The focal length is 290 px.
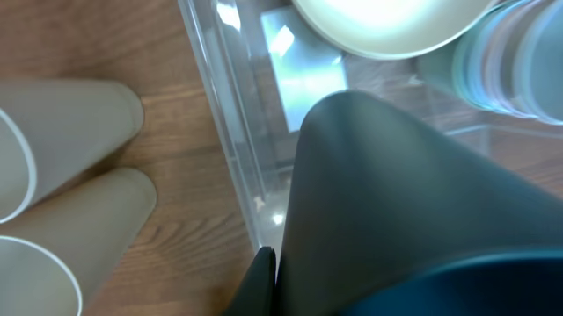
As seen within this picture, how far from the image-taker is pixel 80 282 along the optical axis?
0.634 ft

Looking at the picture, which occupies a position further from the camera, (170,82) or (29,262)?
(170,82)

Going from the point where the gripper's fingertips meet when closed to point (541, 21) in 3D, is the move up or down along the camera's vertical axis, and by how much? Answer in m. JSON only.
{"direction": "up", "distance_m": 0.113}

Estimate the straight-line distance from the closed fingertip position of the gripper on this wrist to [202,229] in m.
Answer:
0.29

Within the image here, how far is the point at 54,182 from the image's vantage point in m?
0.22

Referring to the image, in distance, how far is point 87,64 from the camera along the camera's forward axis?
0.30m

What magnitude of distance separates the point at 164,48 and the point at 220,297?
0.33 m

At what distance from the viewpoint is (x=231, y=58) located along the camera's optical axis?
0.988ft

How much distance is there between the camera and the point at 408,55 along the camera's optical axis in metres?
0.21

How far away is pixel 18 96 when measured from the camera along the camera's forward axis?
193mm

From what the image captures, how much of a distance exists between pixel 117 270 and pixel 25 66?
272 millimetres

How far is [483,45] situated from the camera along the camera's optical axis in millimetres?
194

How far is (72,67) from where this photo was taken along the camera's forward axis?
1.003 feet

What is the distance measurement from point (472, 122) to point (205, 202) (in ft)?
1.07

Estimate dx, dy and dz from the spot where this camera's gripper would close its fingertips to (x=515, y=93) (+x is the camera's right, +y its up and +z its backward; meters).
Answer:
(0.144, 0.074, -0.078)

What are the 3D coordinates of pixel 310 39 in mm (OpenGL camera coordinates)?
(28, 123, -292)

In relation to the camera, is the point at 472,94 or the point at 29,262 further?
the point at 29,262

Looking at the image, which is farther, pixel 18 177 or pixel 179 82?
pixel 179 82

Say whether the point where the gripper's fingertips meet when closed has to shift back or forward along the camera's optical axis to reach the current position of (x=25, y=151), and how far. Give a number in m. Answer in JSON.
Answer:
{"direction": "forward", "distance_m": 0.089}

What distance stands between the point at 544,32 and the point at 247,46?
234 mm

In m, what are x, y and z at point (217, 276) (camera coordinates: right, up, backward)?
(-0.088, -0.160, -0.388)

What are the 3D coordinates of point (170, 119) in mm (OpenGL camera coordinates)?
(-127, 44, -322)

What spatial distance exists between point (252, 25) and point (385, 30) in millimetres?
129

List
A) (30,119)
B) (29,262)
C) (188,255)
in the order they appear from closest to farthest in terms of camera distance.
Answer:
(30,119) → (29,262) → (188,255)

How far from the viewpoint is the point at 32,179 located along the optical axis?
191 millimetres

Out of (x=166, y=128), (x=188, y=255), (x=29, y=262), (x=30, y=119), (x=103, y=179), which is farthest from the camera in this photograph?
(x=188, y=255)

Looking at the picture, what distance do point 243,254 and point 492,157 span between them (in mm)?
327
